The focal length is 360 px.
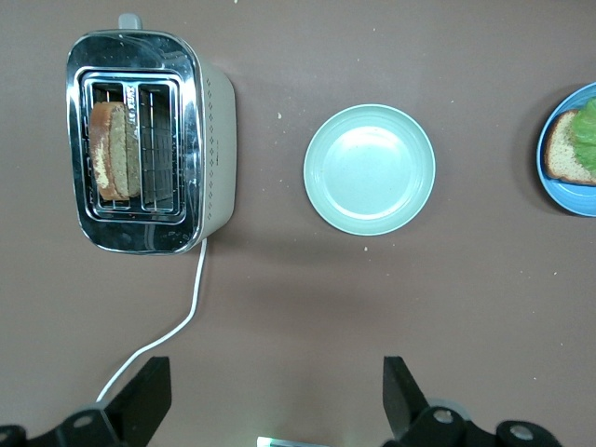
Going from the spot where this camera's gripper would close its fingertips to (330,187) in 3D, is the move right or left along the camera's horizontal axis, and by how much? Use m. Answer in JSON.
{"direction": "right", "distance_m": 0.056}

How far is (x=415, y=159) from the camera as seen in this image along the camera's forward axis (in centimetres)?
55.2

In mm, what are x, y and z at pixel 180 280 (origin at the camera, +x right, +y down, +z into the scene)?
(-210, 92, 625)

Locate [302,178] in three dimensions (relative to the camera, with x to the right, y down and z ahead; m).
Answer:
(0.002, -0.079, 0.579)

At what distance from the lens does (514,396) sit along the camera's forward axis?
634mm

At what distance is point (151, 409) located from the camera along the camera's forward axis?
13.1 centimetres

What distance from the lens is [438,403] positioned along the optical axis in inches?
25.22

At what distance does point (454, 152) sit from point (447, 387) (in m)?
0.411

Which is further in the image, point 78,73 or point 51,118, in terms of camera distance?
point 51,118

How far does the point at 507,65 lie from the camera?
1.742 feet

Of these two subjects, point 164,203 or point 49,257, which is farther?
point 49,257

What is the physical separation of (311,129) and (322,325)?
32.9 centimetres

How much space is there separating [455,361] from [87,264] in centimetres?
66.8

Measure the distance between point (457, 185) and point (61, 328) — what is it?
736 mm

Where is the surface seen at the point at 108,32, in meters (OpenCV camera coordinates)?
(-0.206, -0.209, 0.382)

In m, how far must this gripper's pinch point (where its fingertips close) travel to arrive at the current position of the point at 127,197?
0.317

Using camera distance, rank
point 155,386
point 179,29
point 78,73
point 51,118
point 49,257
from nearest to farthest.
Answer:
point 155,386
point 78,73
point 179,29
point 51,118
point 49,257

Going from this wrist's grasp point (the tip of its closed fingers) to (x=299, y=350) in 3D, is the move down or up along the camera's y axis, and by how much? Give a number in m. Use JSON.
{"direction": "down", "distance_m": 0.156}

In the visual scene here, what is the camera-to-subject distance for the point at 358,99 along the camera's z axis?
551mm

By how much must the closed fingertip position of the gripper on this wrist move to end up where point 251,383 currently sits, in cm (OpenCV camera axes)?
(-7.9, 22.2, 49.3)

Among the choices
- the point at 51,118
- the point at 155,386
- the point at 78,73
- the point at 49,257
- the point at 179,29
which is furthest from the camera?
the point at 49,257

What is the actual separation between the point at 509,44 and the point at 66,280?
81.8cm

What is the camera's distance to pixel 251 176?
582 mm

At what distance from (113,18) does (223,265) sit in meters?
0.422

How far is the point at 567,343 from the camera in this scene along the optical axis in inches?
24.00

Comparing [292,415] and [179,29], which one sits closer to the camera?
[179,29]

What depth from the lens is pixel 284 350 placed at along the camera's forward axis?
0.640m
